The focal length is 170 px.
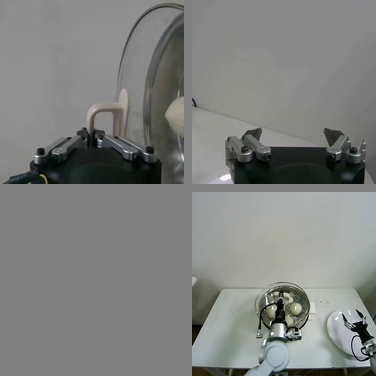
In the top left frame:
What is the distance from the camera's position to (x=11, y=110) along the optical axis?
560mm

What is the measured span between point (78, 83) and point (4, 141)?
334 millimetres

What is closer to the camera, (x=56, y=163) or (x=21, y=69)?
(x=56, y=163)

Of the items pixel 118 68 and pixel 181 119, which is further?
pixel 118 68

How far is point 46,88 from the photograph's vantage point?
0.562 m

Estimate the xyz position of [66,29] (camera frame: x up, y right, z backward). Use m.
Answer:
(0.211, -0.087, -0.554)

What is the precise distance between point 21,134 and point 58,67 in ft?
0.884

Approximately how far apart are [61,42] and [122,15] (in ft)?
0.734

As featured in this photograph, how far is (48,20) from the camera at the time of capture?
54.7cm

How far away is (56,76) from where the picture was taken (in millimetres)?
562

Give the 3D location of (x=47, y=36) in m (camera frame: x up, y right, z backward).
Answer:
(0.188, -0.152, -0.552)

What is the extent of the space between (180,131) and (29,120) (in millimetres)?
460

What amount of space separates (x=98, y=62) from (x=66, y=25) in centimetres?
16.5

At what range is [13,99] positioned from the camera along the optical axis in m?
0.559

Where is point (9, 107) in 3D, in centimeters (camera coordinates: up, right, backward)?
(-5.4, -29.0, -55.9)

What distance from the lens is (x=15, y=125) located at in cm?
56.2

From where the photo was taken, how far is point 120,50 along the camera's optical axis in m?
0.571

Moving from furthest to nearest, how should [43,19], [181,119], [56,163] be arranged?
[43,19] → [181,119] → [56,163]

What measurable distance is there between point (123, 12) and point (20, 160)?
62.1 cm

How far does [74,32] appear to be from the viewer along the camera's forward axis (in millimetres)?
557

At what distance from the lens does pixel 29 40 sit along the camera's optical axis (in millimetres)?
551

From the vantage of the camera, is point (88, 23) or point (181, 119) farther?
point (88, 23)

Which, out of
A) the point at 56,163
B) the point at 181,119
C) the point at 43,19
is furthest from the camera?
the point at 43,19
